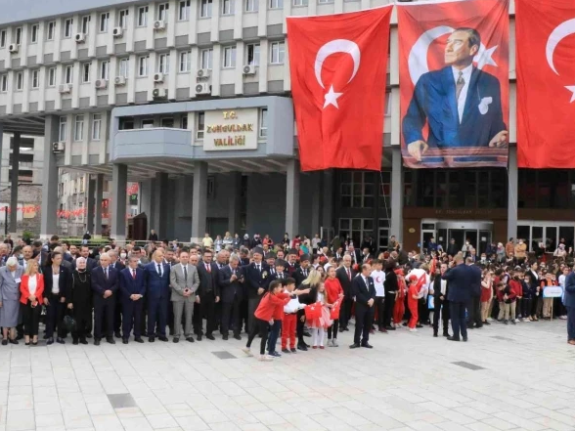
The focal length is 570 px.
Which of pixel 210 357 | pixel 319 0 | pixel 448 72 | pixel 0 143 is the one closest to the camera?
pixel 210 357

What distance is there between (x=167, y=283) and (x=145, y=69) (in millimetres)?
28165

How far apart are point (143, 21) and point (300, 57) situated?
42.7ft

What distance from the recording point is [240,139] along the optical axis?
32708 millimetres

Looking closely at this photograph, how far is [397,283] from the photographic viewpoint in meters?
13.8

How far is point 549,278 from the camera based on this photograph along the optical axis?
16973 mm

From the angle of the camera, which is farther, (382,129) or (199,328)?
(382,129)

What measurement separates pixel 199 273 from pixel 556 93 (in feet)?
67.9

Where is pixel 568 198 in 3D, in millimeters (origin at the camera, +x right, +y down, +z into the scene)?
(16920, -998, 34772)

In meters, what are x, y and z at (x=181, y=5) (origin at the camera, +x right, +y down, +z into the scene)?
(-6.63, -13.12, 35.79)

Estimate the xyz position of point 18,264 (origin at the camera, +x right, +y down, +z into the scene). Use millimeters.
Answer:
(-5171, 939, 10933)

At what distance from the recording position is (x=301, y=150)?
98.0ft

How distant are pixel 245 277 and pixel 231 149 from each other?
21607mm

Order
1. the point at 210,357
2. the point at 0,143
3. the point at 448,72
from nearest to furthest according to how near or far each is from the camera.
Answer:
the point at 210,357
the point at 448,72
the point at 0,143

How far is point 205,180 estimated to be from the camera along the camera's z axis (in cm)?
3535

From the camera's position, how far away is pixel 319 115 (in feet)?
96.6

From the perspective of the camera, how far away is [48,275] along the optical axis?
11.0 metres

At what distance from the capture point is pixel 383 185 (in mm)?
39073

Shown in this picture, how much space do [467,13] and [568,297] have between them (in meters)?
18.6

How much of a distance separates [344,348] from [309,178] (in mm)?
28214

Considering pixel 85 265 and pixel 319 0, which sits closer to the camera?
pixel 85 265

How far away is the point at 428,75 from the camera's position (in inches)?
1092

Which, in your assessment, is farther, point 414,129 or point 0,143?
point 0,143
